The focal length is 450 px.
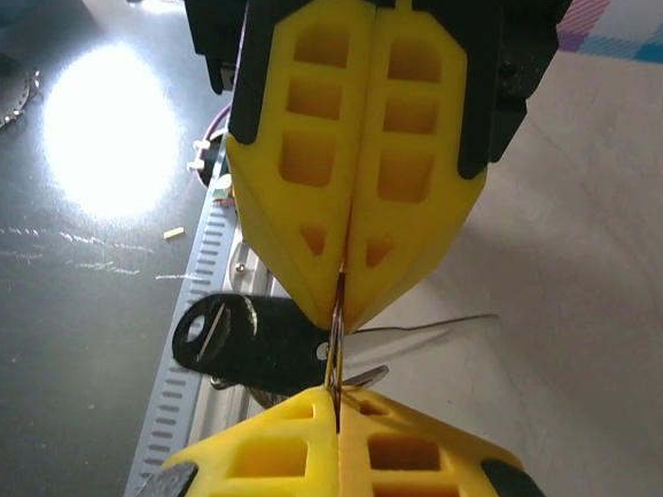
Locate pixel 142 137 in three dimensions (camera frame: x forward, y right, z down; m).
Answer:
(0.516, -0.217, -0.128)

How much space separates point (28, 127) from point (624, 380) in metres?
0.69

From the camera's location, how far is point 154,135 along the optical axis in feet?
1.70

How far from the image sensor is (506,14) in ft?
0.37

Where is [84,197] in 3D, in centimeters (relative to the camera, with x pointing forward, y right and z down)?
(47.8, -26.4, -5.5)

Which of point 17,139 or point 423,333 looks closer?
point 423,333

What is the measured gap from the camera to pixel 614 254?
0.49 metres

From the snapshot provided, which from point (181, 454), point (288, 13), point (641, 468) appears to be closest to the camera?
point (181, 454)

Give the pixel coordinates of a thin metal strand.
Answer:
(336, 345)

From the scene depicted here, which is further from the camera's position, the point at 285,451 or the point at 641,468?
the point at 641,468

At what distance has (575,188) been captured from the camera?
0.53 meters

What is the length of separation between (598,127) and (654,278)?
0.21 m

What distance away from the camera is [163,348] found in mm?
419

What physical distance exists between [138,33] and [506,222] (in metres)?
0.52

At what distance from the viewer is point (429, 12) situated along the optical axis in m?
0.09

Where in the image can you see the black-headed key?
(244, 341)

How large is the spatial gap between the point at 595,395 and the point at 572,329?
0.07 m

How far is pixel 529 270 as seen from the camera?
0.48 metres

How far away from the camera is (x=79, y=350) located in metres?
0.41
